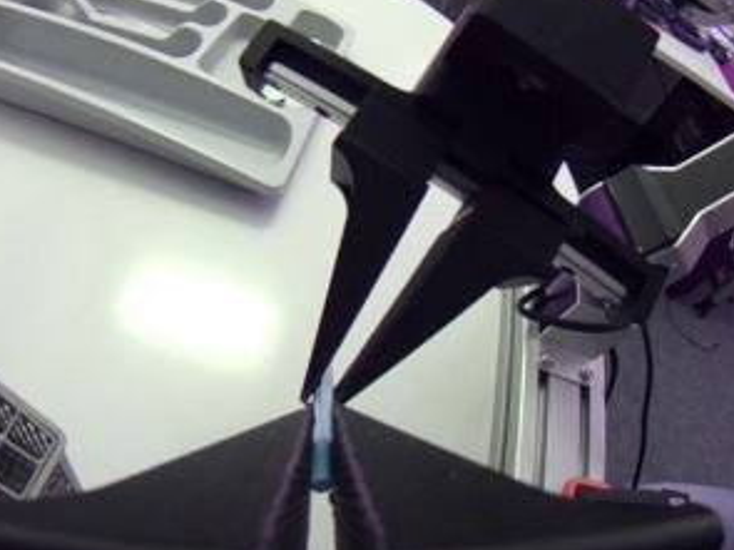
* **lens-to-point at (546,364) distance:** 40.7 centimetres
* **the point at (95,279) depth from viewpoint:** 36.5 centimetres
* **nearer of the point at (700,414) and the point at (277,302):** the point at (277,302)
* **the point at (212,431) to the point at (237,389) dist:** 3.4 centimetres
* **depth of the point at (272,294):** 41.0 centimetres
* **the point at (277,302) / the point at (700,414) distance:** 163.2 centimetres
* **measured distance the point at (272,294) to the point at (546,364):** 21.1 centimetres
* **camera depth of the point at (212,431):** 33.8 centimetres
